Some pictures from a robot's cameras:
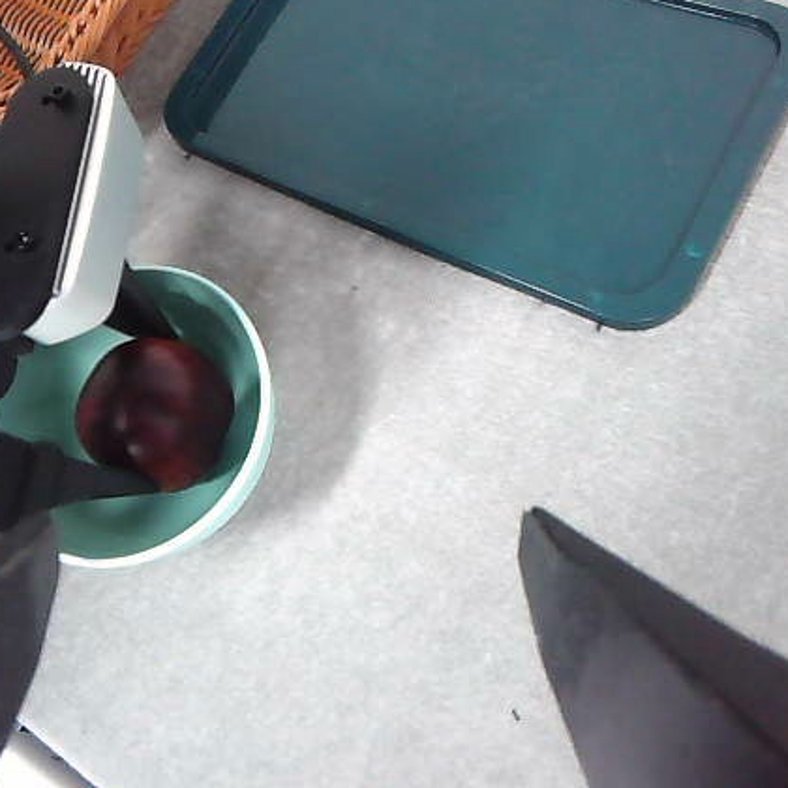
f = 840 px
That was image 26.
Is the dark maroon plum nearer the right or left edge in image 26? left
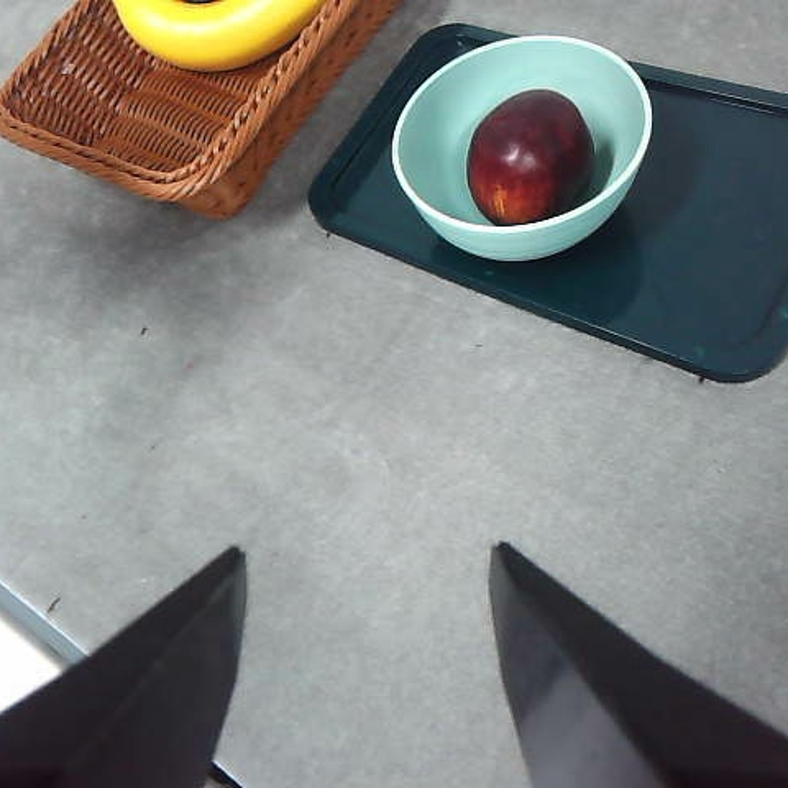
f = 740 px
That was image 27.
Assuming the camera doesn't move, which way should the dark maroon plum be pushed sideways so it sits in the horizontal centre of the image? left
